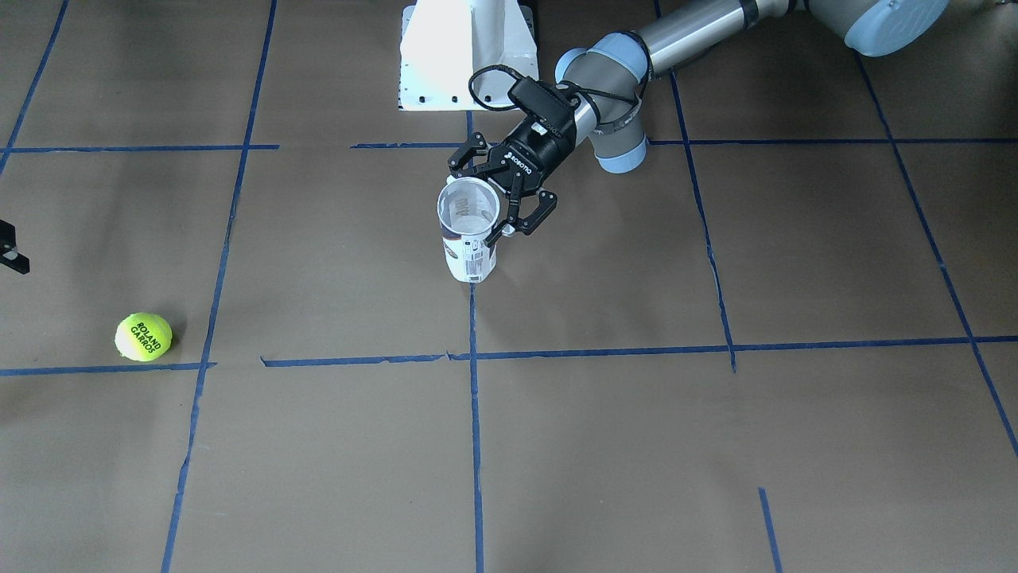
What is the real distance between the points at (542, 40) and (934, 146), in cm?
78.5
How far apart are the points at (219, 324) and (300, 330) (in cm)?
12.4
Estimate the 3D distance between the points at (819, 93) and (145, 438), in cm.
130.4
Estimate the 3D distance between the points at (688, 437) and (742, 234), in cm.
36.9
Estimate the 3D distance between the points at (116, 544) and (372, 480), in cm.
33.1
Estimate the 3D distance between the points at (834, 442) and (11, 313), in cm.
124.4
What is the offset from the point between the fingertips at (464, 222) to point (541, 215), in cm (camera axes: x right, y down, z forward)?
9.8, -0.8, -0.8
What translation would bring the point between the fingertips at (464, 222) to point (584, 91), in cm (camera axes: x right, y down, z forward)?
15.3, -16.4, -0.5
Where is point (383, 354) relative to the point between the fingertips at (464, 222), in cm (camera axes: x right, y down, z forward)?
-13.2, 18.3, 13.0
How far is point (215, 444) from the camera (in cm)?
76.3
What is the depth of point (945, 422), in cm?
82.2
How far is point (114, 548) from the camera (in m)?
0.71
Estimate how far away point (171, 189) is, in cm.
92.9
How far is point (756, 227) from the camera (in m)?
0.96
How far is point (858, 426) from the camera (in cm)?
81.5
